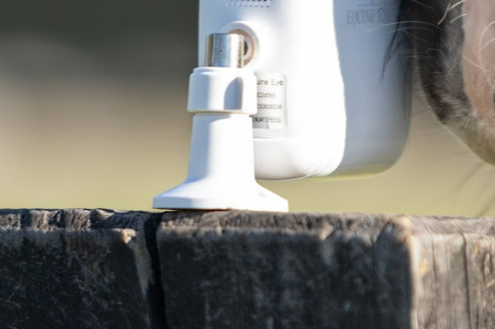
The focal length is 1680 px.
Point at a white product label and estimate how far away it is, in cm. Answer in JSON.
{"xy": [271, 102], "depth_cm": 60.7}
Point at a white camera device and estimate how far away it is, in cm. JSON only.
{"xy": [295, 53], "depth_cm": 60.9}
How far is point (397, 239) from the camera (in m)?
0.502
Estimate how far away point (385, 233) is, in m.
0.505
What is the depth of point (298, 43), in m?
0.610
